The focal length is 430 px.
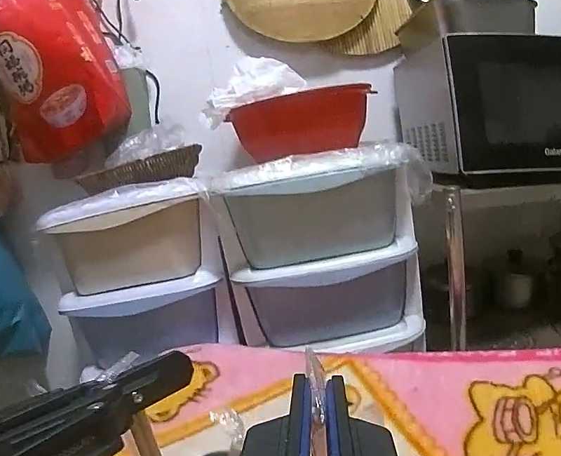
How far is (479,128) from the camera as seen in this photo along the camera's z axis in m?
0.693

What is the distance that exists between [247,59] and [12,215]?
2.433ft

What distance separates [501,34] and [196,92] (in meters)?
0.712

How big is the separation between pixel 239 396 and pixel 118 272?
358 millimetres

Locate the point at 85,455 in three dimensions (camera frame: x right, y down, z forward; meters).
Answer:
(-0.071, 0.078, 0.126)

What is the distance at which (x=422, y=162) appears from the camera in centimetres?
73.7

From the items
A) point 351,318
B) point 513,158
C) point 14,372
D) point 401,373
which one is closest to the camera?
point 401,373

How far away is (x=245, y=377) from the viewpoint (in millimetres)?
627

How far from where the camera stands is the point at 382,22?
0.991m

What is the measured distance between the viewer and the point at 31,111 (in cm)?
80.6

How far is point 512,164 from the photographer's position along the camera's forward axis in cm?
68.8

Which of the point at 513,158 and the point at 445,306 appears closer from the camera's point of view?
the point at 513,158

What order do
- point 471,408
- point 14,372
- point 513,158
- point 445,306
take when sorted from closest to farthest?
point 471,408
point 513,158
point 445,306
point 14,372

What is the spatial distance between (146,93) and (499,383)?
0.977 meters

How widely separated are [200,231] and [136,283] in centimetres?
15.9

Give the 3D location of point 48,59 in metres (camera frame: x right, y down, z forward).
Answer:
(-0.485, -0.363, 0.759)

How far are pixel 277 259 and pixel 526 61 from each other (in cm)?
58.6

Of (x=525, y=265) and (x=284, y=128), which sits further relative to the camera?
(x=525, y=265)

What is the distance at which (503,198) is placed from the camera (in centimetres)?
69.0

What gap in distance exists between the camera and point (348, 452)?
0.083 meters

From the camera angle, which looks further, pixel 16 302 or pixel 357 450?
pixel 16 302

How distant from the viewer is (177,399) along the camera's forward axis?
0.592 metres

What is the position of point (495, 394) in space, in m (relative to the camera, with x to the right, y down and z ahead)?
(0.266, 0.202, 0.456)
